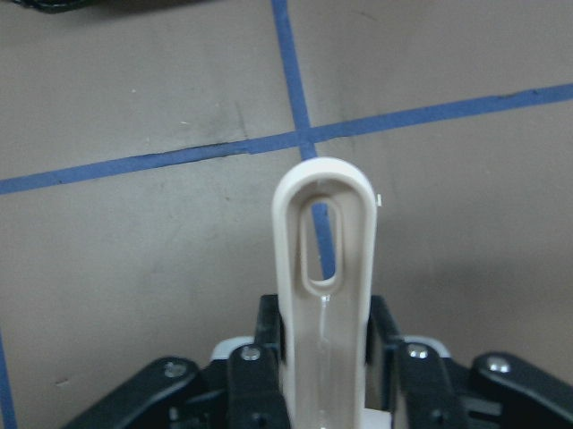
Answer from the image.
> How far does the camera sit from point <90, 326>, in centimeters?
roughly 28.4 centimeters
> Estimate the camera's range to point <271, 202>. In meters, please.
roughly 0.271 meters
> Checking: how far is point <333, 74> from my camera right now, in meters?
roughly 0.268 meters
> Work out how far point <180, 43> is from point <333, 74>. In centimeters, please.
roughly 10.3 centimeters
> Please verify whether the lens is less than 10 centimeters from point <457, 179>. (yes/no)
no
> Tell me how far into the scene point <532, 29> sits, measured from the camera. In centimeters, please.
roughly 25.7 centimeters
